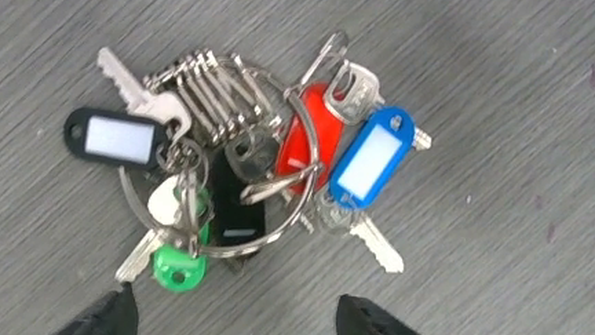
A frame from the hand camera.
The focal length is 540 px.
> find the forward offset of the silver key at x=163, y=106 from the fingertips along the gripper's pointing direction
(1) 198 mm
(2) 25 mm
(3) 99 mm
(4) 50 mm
(3)
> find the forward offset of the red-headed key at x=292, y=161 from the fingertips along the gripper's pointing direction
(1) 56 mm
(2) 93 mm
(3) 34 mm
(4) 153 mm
(2)
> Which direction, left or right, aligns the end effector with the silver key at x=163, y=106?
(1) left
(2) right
(1)
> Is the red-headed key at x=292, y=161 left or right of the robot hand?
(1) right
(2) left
(1)
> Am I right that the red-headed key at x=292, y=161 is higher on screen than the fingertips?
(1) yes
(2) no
(1)
